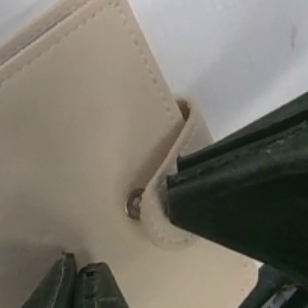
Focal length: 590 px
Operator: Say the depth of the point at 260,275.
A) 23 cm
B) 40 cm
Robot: A
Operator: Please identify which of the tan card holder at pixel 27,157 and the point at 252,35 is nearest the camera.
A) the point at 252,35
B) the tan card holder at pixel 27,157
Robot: B
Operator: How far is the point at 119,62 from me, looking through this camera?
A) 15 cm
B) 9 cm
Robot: A
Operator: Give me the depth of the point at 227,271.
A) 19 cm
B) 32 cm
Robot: A
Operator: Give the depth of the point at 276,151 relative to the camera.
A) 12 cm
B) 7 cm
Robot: A
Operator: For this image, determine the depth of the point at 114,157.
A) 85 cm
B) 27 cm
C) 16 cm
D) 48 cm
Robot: C
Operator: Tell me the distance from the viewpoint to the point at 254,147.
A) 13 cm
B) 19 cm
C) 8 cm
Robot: A
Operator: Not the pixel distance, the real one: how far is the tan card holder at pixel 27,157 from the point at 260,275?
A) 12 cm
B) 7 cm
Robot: A
